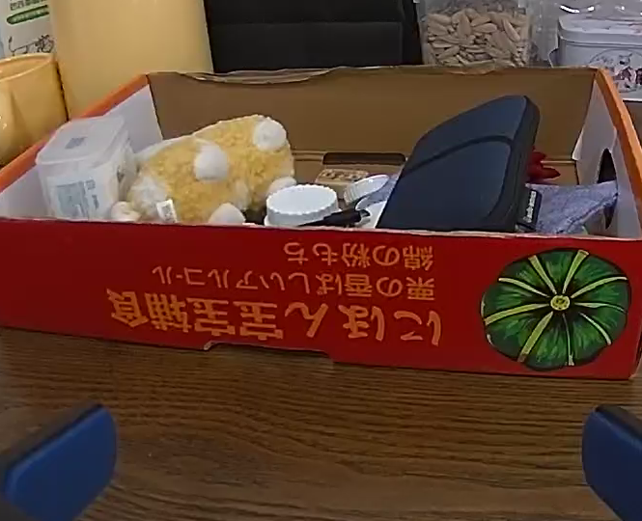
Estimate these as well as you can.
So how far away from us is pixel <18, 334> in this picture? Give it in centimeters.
36.2 cm, roughly.

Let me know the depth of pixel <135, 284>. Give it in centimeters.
The camera is 31.9 cm from pixel <135, 284>.

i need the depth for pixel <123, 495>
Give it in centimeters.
Approximately 26.1 cm.

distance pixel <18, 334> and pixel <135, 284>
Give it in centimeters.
9.4 cm or so.

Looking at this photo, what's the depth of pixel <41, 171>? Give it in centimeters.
Looks like 34.9 cm.

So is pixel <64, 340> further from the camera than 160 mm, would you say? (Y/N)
Y

